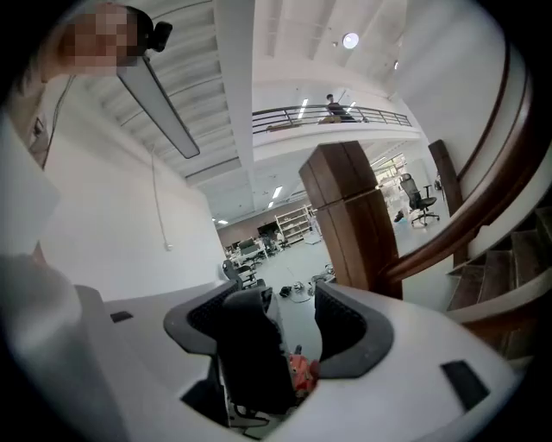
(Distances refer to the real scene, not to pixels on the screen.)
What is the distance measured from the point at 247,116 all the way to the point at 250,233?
14.471 feet

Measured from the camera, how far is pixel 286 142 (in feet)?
7.95

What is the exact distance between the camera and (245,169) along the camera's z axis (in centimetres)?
256.5

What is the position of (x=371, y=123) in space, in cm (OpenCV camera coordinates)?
(281.4, -283.9, 278.6)

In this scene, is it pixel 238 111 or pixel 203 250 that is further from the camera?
pixel 203 250

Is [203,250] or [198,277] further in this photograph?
[203,250]

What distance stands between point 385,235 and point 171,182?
2435 millimetres

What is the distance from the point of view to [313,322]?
121.1 cm

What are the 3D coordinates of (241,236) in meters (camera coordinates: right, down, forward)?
(-1.409, 0.677, 5.194)

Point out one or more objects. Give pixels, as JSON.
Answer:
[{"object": "red vacuum", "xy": [301, 371]}]

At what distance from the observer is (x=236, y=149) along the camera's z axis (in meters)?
2.14

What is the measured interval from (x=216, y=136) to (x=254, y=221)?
3.90 metres

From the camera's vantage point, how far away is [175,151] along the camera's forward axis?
1.51 m

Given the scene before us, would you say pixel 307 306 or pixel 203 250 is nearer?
pixel 307 306

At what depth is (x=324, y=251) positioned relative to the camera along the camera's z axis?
13.344ft

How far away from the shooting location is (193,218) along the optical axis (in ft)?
7.06

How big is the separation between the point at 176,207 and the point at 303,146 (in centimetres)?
257.9

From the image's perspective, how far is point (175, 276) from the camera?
1148 mm
